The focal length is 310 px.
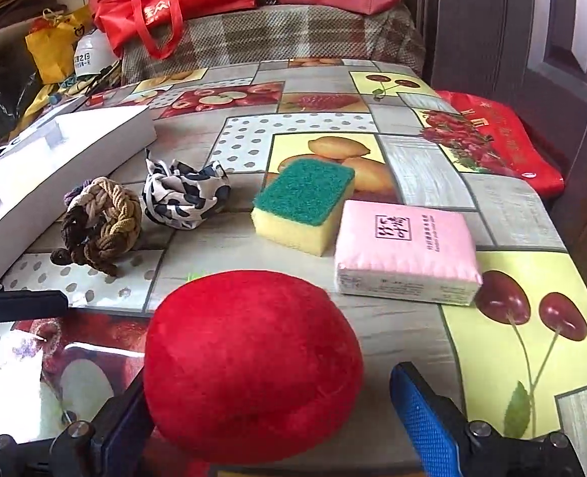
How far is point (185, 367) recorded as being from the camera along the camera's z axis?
0.234 feet

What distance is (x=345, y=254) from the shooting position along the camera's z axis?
0.458 feet

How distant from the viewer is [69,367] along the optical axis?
122 millimetres

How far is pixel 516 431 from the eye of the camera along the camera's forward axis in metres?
0.091

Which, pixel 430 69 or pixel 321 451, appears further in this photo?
pixel 430 69

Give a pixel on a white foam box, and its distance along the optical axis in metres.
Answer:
(81, 160), 0.226 metres

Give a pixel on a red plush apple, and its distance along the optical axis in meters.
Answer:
(252, 367), 0.072 meters

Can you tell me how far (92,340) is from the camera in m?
0.135

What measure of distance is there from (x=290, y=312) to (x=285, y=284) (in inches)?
0.42

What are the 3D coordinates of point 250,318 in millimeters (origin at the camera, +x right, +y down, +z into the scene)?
(-11, 21, 78)

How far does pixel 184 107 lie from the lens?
1.251 feet

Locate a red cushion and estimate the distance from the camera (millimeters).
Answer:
(494, 137), 503 millimeters

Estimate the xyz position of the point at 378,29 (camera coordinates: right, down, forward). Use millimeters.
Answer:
(182, -450, 536)

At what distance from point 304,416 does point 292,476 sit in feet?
0.140

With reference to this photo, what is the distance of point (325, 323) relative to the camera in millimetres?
85

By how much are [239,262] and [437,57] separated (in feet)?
2.288

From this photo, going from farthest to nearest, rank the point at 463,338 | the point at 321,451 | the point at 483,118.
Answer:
the point at 483,118 → the point at 463,338 → the point at 321,451

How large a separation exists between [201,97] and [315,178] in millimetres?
321

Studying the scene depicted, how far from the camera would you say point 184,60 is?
64.8 cm

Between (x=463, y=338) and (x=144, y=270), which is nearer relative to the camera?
(x=463, y=338)
